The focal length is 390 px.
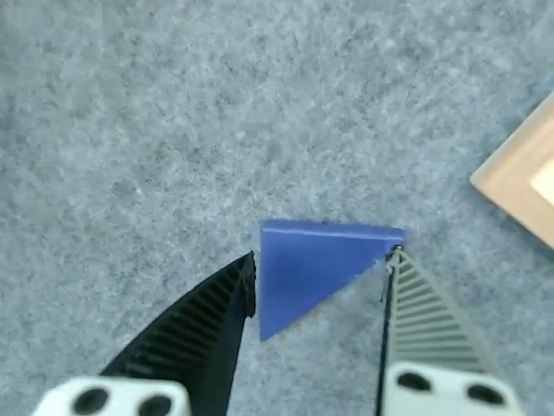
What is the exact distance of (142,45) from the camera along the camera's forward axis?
0.381 ft

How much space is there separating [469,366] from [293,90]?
8.5cm

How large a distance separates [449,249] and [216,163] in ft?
0.277

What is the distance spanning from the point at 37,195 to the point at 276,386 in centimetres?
11.7

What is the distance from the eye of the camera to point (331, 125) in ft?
0.400

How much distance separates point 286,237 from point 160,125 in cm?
5.4

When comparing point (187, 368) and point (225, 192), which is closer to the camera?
point (187, 368)

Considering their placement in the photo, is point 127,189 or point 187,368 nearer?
point 187,368

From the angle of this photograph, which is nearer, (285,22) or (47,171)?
(285,22)

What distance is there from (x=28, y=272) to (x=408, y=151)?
144 mm

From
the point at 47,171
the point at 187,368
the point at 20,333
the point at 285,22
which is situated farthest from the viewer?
the point at 20,333

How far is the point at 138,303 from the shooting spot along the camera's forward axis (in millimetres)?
152

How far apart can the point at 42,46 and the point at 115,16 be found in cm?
2.5

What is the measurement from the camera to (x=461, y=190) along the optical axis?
0.416 ft

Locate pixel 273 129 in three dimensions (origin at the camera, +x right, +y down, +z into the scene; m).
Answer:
(-0.001, -0.025, 0.123)

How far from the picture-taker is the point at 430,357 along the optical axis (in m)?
0.080

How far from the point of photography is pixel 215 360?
0.091 meters

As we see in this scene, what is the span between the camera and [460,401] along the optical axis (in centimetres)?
6.8

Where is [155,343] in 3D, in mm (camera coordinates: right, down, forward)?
(-27, 30, 89)

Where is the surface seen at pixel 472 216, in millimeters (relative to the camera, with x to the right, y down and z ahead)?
(65, 2, 130)

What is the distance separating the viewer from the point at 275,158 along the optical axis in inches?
4.99

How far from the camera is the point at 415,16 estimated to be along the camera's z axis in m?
0.109

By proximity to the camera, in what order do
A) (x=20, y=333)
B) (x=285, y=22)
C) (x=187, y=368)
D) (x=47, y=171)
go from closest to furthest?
(x=187, y=368) < (x=285, y=22) < (x=47, y=171) < (x=20, y=333)
